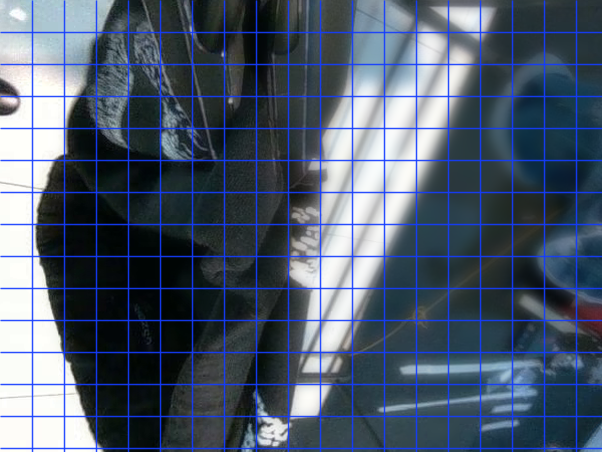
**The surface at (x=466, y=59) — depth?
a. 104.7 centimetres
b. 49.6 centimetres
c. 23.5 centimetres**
a.

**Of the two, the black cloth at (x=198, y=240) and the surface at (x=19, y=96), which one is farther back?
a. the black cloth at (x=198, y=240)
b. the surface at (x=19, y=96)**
b.

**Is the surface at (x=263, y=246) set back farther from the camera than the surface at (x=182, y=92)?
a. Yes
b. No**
a.

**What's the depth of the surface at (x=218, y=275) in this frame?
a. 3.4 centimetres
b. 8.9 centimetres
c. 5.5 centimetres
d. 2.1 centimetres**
b.

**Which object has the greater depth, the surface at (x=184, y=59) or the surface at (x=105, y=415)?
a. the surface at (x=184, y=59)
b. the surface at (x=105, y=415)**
b.

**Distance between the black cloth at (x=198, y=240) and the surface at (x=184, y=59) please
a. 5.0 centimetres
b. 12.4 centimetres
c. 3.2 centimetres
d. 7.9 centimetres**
c.

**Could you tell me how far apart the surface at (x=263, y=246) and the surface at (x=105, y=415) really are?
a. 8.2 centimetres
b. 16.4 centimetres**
b.

